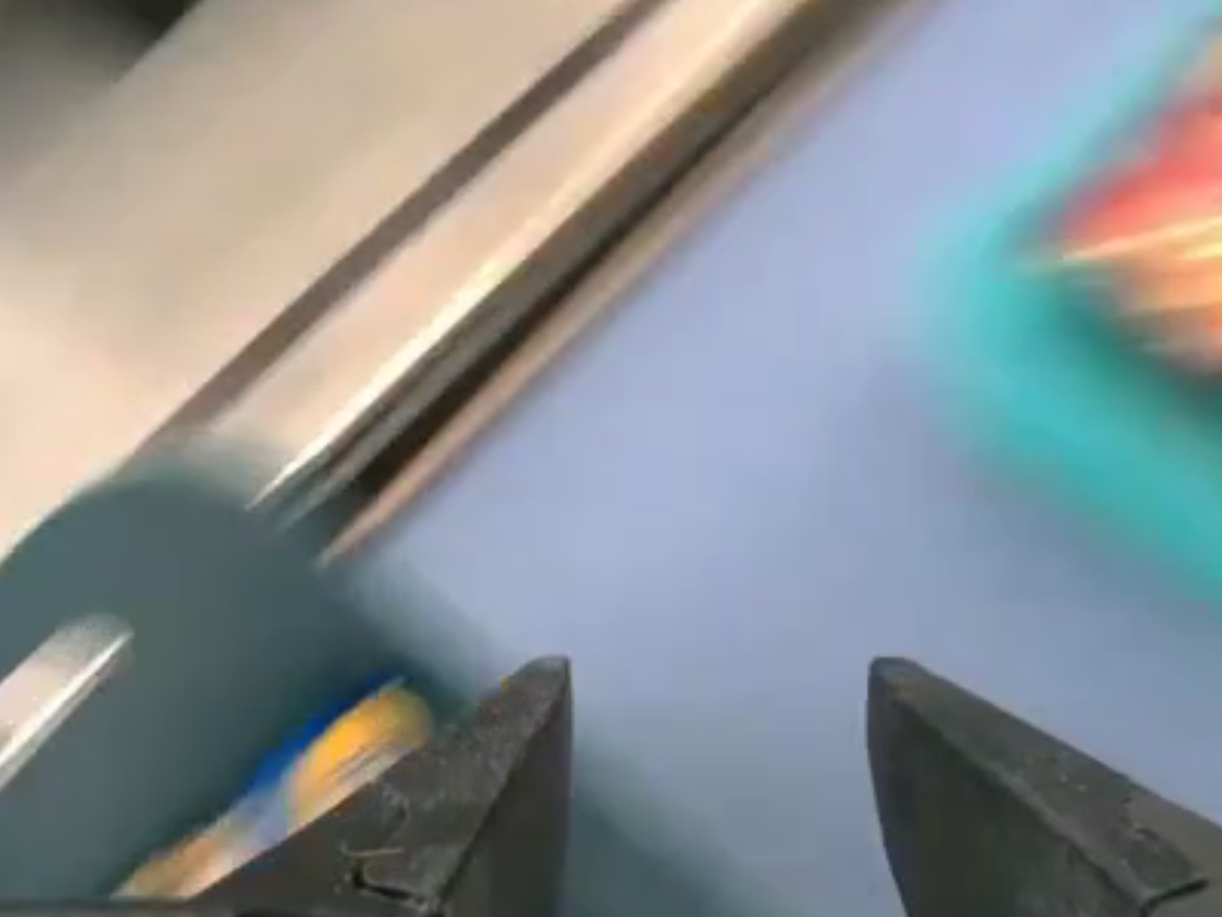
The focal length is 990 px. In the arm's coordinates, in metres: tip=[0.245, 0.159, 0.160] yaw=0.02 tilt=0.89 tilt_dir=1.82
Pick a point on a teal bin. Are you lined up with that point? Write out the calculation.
Teal bin: at (1196, 472)
Going straight down, the gripper lands at: (853, 906)
Offset right in the image ≈ 0.101 m
Offset up in the image ≈ 0.101 m
Image right, in the arm's axes = (cos(yaw), sin(yaw)) = (cos(0.02), sin(0.02)) = (1.000, 0.020)
Image up, in the arm's axes = (-sin(yaw), cos(yaw)) = (-0.020, 1.000)
Move = offset right × image right + offset up × image up = 0.101 × (1.000, 0.020) + 0.101 × (-0.020, 1.000) = (0.099, 0.103) m
New position = tip + move = (0.245, 0.159) + (0.099, 0.103) = (0.344, 0.262) m
Length of the move = √(0.099² + 0.103²) = 0.143 m
Lined up (within 0.02 m)? 0.143 ≥ 0.02, so no
